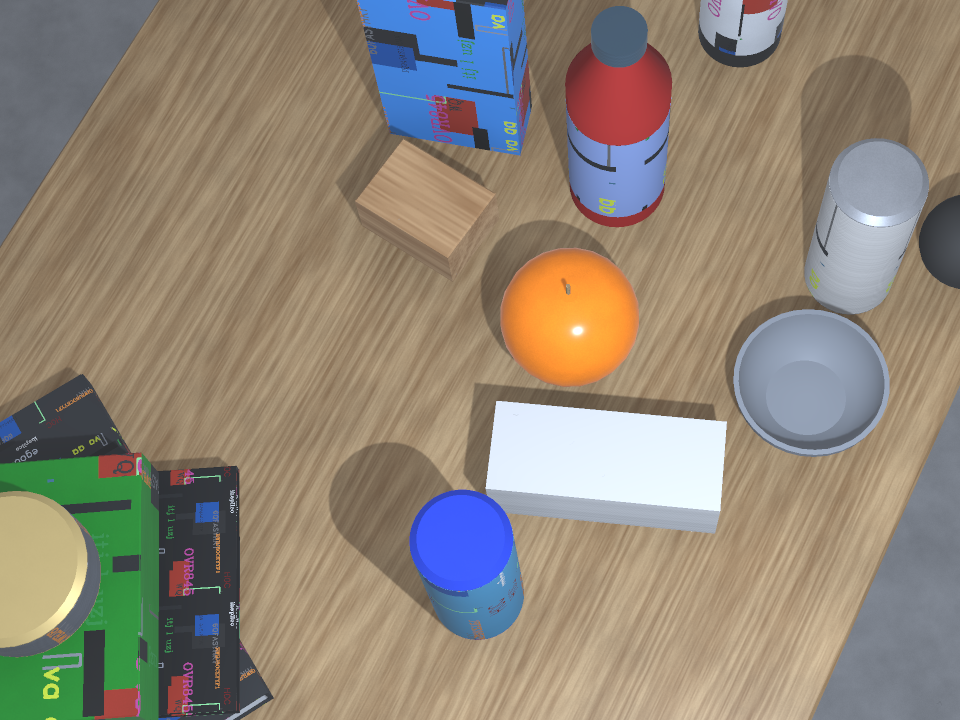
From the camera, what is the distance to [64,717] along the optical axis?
91.9 centimetres

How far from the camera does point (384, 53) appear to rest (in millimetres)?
1012

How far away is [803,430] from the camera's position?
40.09 inches

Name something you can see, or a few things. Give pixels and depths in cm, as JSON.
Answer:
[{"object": "can", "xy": [468, 563], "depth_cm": 87.1}]

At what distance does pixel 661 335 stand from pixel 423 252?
6.04 inches

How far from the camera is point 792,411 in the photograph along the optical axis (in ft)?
3.356

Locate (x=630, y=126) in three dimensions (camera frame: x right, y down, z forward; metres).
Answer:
(0.083, -0.129, 0.955)

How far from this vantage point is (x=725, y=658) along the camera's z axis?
38.54 inches

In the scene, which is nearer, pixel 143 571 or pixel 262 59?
pixel 143 571

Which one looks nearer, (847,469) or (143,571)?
(143,571)

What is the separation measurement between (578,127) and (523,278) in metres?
0.092

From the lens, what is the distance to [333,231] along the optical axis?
42.86 inches

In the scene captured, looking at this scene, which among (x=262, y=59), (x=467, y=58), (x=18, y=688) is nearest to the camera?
(x=18, y=688)

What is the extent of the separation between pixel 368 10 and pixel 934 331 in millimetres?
387

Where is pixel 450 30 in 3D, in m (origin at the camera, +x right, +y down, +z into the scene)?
(-0.017, -0.185, 0.970)

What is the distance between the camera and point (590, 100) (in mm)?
950

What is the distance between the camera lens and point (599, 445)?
0.977m

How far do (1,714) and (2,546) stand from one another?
3.55 inches
